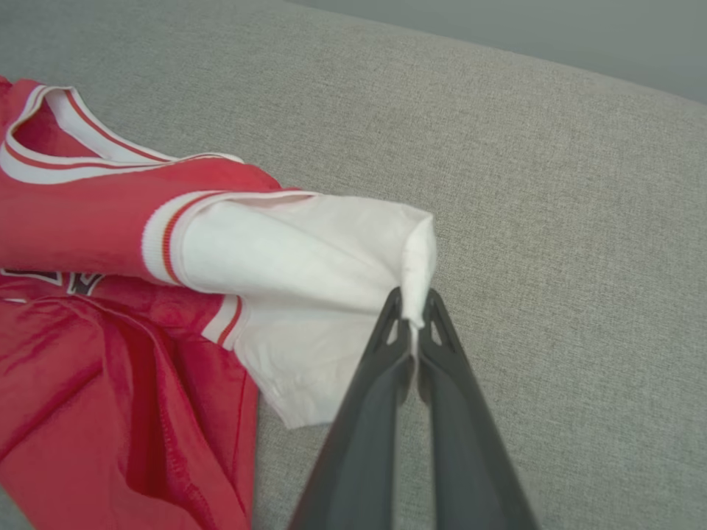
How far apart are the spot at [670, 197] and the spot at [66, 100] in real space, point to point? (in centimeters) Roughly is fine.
Around 42 centimeters
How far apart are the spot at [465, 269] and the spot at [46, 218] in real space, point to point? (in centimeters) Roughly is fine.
Around 20 centimeters
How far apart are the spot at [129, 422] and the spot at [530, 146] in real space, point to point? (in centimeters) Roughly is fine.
Around 27 centimeters
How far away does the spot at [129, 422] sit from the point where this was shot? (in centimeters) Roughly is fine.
Around 16 centimeters
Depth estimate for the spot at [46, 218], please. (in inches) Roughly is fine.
Around 7 inches
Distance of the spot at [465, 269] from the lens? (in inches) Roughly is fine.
Around 8 inches
